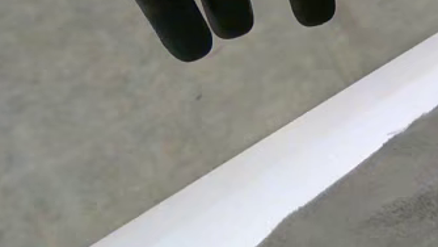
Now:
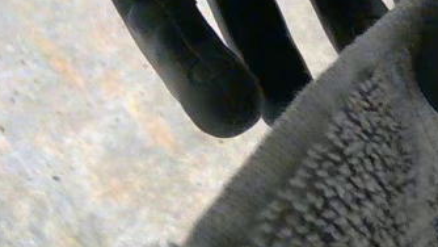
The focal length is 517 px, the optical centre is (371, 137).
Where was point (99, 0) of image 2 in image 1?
out of view
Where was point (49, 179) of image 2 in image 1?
out of view
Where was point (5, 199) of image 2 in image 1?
out of view
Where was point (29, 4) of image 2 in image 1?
out of view
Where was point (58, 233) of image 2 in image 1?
out of view
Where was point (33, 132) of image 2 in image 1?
out of view
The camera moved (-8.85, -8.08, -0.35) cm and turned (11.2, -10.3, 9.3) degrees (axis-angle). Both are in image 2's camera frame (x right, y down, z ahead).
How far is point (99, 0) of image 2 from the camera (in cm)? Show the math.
Match in image 1: out of view, so can't triangulate
Estimated depth ≈ 70.0 cm
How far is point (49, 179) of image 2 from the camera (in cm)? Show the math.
Match in image 1: out of view, so can't triangulate
Estimated depth ≈ 67.8 cm
